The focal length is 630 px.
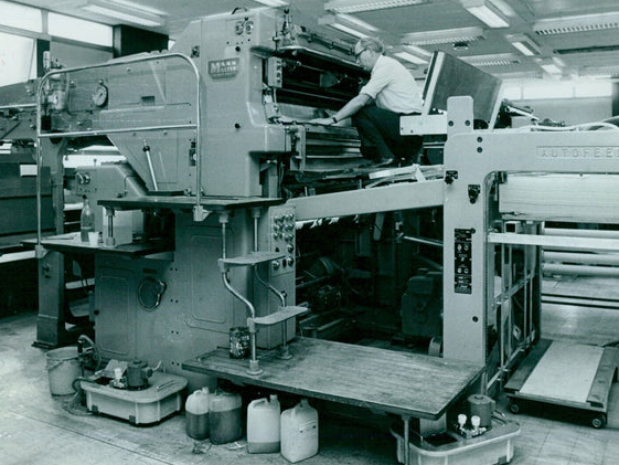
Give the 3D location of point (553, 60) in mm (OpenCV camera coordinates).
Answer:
(5013, -3539, 12630)

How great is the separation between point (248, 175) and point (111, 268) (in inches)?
50.1

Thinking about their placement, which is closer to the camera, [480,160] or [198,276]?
[480,160]

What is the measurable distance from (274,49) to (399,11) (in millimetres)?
5733

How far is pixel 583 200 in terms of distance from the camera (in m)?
3.20

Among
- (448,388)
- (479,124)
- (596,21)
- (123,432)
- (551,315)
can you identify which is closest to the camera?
(448,388)

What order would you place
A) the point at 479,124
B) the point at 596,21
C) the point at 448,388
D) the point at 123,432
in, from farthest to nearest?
the point at 596,21
the point at 479,124
the point at 123,432
the point at 448,388

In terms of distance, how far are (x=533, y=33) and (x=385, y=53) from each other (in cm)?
652

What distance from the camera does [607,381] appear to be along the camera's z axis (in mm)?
3743

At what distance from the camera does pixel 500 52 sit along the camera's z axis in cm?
1182

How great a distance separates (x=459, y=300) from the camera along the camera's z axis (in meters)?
3.30

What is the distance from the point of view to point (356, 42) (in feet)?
15.4

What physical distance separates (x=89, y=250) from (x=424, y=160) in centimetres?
261

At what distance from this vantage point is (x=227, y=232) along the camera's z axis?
12.4ft

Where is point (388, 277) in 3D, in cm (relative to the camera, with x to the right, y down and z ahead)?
(63, 36, 490)

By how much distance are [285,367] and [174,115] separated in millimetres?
1729

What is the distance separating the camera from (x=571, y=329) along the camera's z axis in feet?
18.3

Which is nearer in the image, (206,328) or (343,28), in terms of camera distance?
(206,328)

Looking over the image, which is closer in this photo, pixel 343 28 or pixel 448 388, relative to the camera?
pixel 448 388

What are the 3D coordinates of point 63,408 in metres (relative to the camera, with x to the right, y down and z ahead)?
(-1.49, 1.07, 3.89)

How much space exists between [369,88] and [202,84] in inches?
46.7

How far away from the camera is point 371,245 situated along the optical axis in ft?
16.0

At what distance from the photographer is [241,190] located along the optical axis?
12.2 feet
